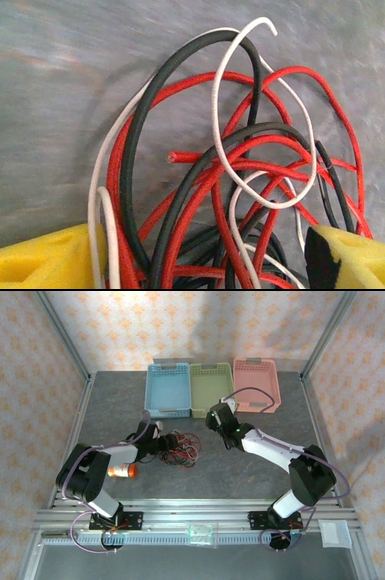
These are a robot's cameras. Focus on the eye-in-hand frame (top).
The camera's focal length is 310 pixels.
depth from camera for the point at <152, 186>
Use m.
About 0.109 m
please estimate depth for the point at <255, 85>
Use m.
About 0.121 m
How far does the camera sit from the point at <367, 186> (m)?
About 0.195 m
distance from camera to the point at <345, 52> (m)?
About 0.175 m
